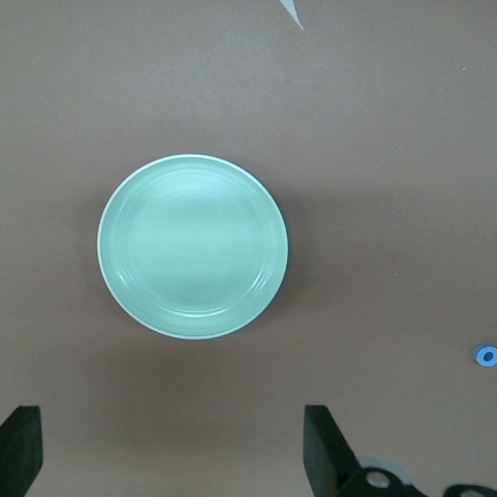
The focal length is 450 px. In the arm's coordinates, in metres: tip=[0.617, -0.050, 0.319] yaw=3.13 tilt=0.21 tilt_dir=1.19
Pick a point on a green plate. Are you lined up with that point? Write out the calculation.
Green plate: at (192, 242)
Where the gripper would land: (214, 221)
Error right in the picture ~ -0.025 m
Error up in the picture ~ -0.023 m
Picture right, in the arm's axes = (cos(yaw), sin(yaw)) = (cos(3.13), sin(3.13)) = (-1.000, 0.012)
Picture up, in the arm's axes = (-sin(yaw), cos(yaw)) = (-0.012, -1.000)
Move = error right * picture right + error up * picture up = -0.025 * (-1.000, 0.012) + (-0.023) * (-0.012, -1.000) = (0.025, 0.023) m
Target = tip + move = (0.617, -0.050) + (0.025, 0.023) = (0.642, -0.027) m
Distance to move = sqrt(0.025**2 + 0.023**2) = 0.034 m
Lined up (within 0.02 m)? 0.034 >= 0.02, so no
